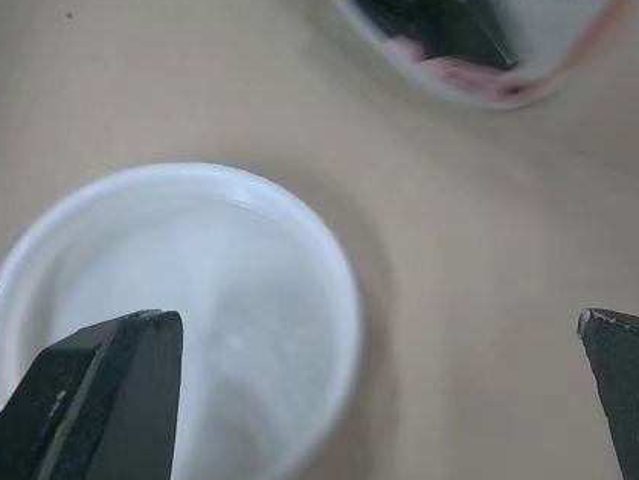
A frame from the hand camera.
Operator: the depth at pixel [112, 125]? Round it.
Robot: Approximately 6 inches.
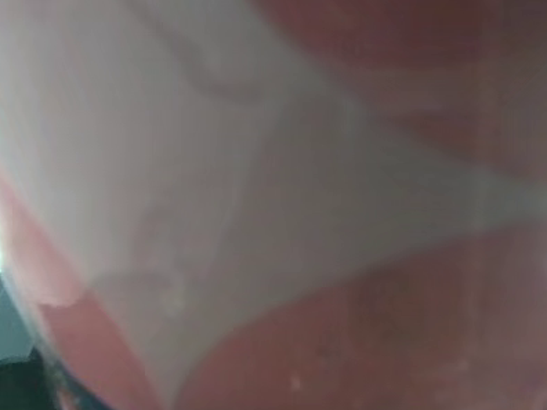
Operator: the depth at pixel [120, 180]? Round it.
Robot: Approximately 2 inches.
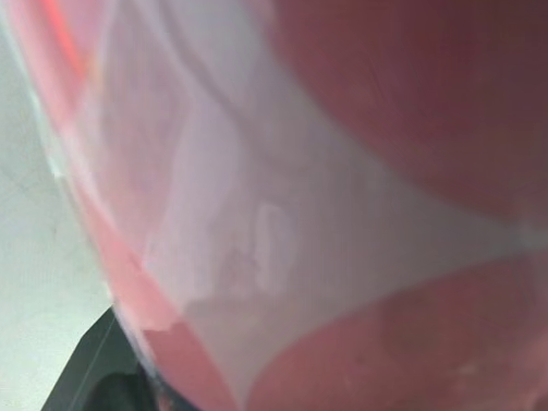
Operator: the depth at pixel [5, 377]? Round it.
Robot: Approximately 5 inches.
